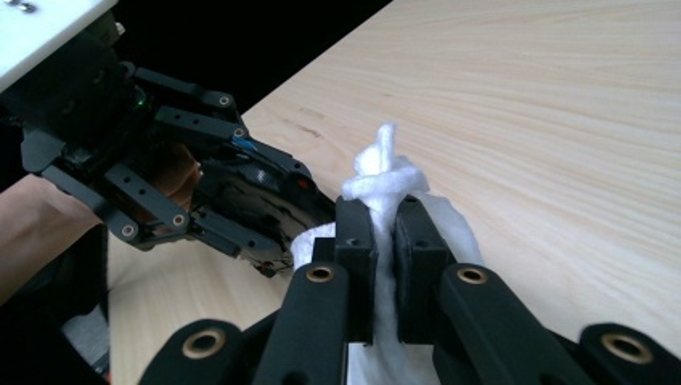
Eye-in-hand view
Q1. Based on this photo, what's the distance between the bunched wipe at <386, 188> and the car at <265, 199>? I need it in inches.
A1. about 3.0 inches

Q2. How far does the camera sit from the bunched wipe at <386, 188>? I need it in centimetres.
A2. about 9.7 centimetres

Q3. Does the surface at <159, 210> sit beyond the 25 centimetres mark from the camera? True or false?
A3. false

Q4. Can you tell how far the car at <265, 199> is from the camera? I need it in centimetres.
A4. about 15.8 centimetres

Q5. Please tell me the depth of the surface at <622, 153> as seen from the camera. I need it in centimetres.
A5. about 20.2 centimetres

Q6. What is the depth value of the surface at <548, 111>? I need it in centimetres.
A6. about 25.1 centimetres

